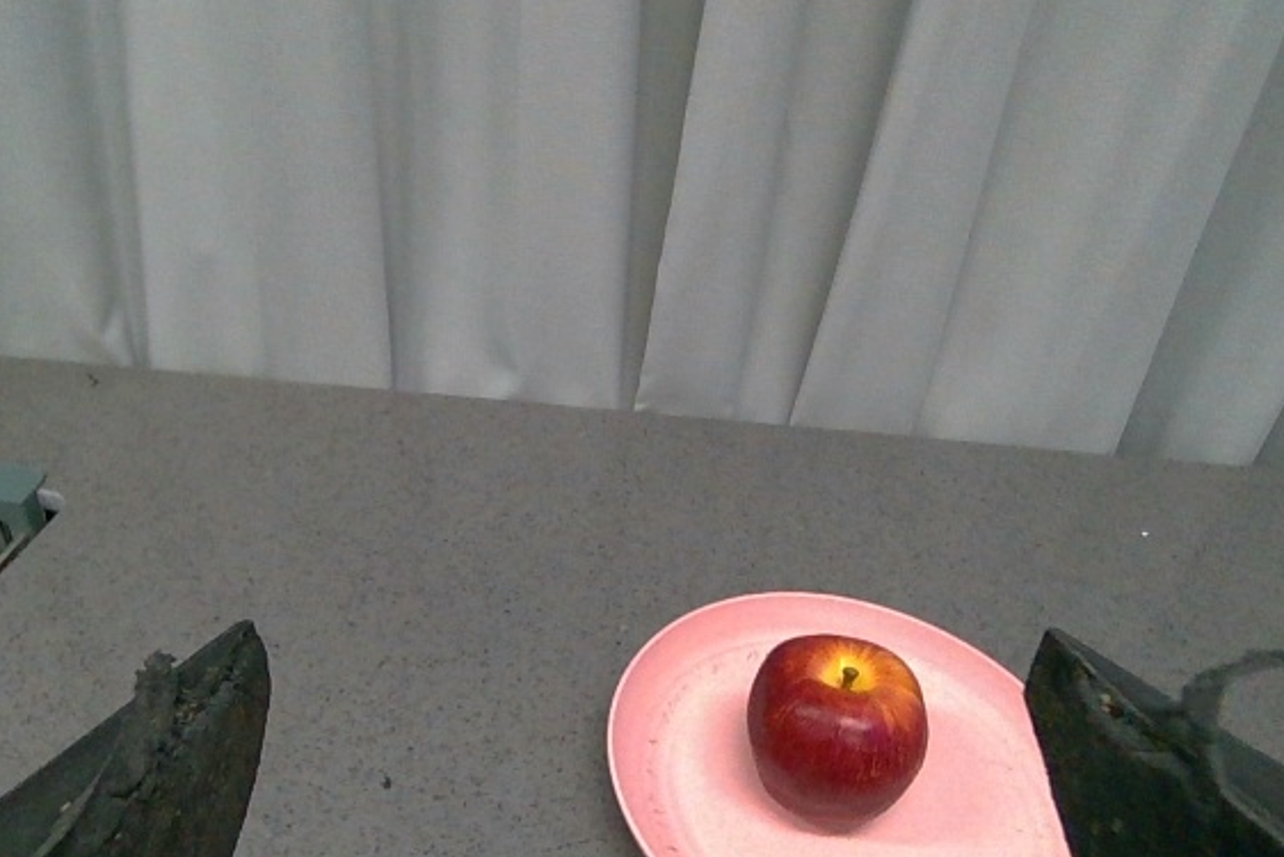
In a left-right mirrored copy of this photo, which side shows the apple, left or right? left
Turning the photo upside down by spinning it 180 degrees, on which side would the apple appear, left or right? left
